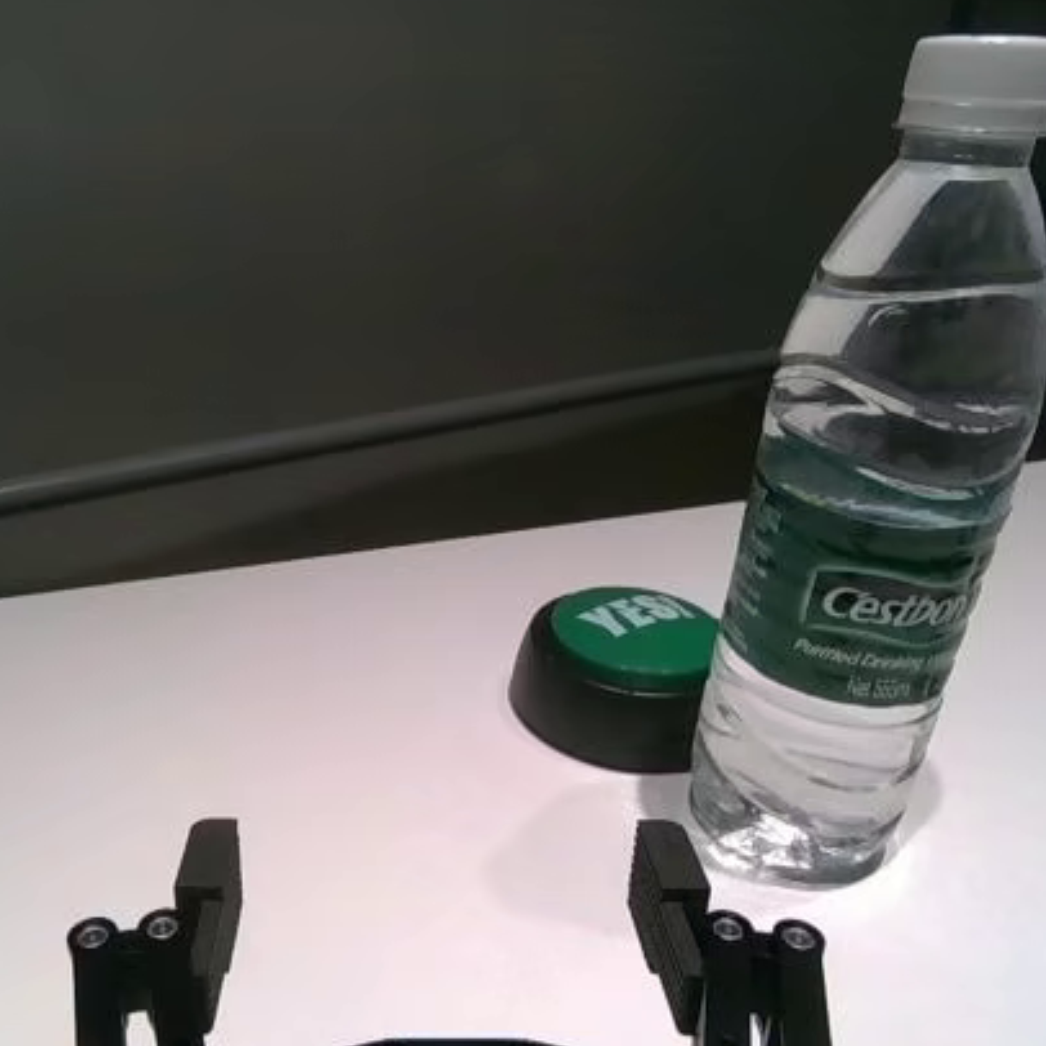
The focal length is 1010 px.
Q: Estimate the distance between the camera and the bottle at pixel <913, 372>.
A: 22.9 cm
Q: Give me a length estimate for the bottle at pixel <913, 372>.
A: 22.7 cm
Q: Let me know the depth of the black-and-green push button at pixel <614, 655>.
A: 37.7 cm
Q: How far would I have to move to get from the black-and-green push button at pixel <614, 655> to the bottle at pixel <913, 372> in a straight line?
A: 17.0 cm
